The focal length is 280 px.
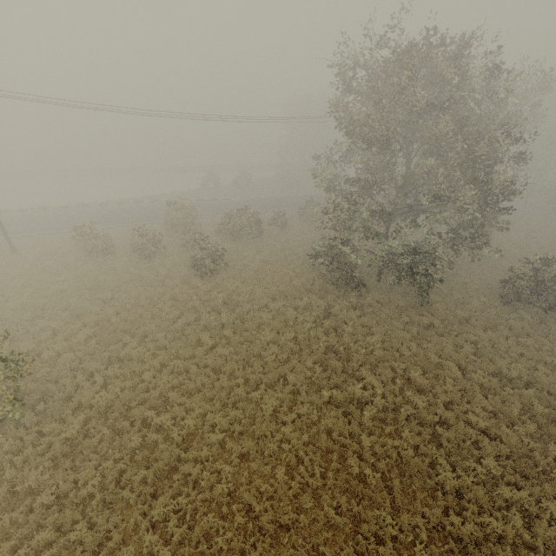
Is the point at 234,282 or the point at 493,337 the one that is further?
the point at 234,282

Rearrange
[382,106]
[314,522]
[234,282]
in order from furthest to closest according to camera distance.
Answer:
[234,282] > [382,106] > [314,522]

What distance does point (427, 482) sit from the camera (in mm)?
9422

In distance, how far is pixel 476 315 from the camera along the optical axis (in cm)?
1761

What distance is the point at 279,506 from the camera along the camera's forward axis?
348 inches

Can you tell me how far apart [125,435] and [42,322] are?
381 inches

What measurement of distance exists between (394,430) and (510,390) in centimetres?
612

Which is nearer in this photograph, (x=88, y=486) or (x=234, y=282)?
(x=88, y=486)

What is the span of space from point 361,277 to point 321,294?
3037 millimetres

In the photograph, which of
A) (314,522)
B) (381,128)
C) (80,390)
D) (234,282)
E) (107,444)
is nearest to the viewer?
(314,522)

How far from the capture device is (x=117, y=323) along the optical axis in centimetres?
1633

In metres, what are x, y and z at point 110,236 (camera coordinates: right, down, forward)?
(-16.75, -4.13, 27.84)

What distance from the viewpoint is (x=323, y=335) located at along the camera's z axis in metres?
14.9

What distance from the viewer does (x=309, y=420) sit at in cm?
1093

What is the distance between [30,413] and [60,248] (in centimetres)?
1937

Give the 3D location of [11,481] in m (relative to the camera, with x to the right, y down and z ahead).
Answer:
(-8.88, 6.80, 9.27)

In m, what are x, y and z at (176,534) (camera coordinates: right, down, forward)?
(-2.91, 7.37, 7.98)

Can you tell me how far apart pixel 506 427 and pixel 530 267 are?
1311 centimetres

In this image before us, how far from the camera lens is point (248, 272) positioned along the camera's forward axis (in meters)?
21.2

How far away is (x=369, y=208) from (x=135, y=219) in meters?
27.1

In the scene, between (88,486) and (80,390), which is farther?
(80,390)
